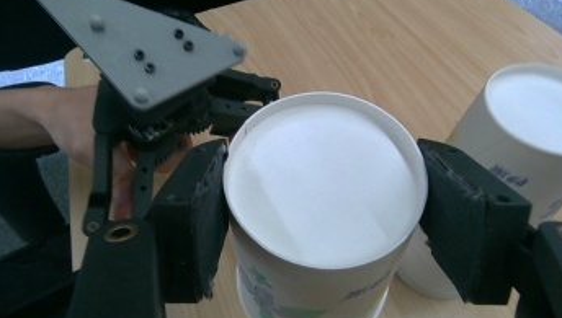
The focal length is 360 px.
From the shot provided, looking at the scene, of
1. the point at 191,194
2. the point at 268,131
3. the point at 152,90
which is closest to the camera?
the point at 191,194

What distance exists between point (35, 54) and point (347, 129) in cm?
136.2

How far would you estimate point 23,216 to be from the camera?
0.482 metres

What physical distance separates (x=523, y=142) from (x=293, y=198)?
12.1cm

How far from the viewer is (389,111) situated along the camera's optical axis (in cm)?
38.0

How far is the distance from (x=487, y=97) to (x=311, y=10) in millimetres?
382

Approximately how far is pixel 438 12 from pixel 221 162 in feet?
1.616

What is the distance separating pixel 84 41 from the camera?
5.77 inches

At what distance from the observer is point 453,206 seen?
80 millimetres

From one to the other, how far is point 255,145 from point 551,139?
0.445 feet

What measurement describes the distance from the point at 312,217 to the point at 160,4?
1.300 meters

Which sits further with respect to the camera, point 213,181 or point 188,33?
point 188,33

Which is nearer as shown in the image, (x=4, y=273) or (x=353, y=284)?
(x=353, y=284)

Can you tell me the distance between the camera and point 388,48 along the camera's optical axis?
0.438 m

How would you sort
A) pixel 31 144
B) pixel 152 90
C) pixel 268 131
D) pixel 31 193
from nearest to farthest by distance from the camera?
pixel 268 131, pixel 152 90, pixel 31 144, pixel 31 193

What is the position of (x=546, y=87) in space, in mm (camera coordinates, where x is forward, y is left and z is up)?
(166, -129, 35)

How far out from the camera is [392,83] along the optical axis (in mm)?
402

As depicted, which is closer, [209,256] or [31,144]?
[209,256]

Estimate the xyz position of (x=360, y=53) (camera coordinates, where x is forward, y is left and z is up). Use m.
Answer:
(0.437, -0.099, 0.133)

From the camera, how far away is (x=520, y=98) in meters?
0.164

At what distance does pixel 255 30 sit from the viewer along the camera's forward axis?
48.0 cm

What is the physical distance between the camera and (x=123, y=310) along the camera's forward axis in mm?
52

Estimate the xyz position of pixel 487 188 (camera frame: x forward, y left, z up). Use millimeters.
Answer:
(73, -43, -6)
